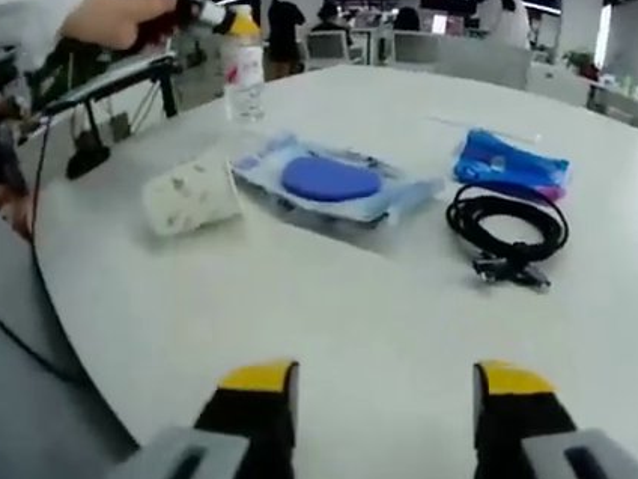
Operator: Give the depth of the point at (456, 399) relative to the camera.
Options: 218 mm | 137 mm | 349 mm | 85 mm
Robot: 137 mm
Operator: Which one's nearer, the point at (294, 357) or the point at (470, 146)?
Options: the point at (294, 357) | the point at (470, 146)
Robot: the point at (294, 357)
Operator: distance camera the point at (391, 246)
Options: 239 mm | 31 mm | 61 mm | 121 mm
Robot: 239 mm
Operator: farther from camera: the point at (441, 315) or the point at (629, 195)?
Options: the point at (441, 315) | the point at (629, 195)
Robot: the point at (629, 195)
